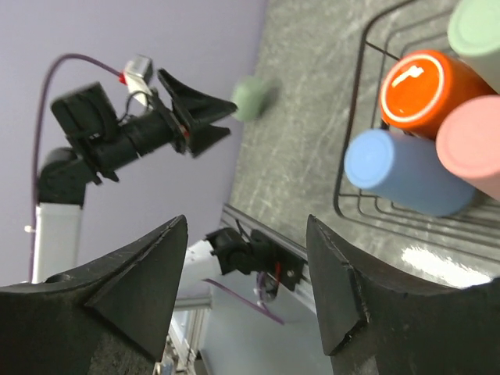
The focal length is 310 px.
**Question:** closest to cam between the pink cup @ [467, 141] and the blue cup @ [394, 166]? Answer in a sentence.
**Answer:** Of the pink cup @ [467, 141] and the blue cup @ [394, 166], the one in front from the camera's view is the pink cup.

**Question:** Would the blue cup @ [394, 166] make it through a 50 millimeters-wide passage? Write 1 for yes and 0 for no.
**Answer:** 0

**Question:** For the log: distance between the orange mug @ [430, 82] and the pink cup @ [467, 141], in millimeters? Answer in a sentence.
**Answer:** The 3D distance between the orange mug @ [430, 82] and the pink cup @ [467, 141] comes to 106 millimeters.

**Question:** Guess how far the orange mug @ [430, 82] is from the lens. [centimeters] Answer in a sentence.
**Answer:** The z-distance from the camera to the orange mug @ [430, 82] is 30.2 centimeters.

